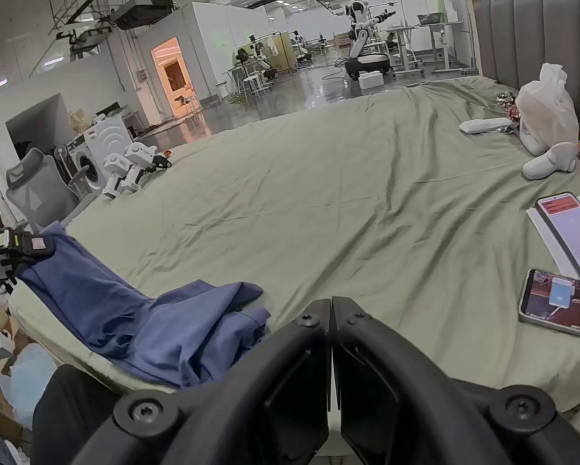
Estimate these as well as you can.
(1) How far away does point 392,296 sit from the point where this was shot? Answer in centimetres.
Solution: Maybe 30.0 cm.
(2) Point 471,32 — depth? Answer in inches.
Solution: It's 81.1 in away.
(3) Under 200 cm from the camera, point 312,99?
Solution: No.
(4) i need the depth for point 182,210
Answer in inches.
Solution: 26.9 in or so.
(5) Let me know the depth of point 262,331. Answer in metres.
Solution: That's 0.319 m.
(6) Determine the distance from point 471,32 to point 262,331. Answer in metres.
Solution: I'd say 3.778 m.
